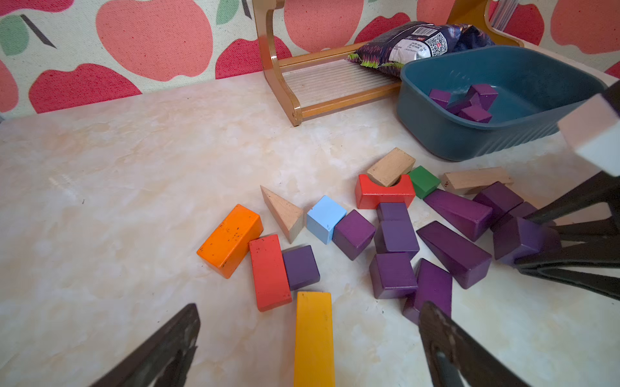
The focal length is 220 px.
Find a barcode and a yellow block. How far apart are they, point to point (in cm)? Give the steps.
Barcode: at (423, 31), depth ≈ 36.9 cm
Yellow block: at (315, 374), depth ≈ 15.2 cm
Gap in the image plane ≈ 42.0 cm
Depth gap = 36.9 − 15.2 = 21.7 cm
Distance = √(gap in the image plane² + depth gap²) = √(42.0² + 21.7²) = 47.3 cm
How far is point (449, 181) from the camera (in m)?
0.259
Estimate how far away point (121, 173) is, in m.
0.296
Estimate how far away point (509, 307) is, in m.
0.192
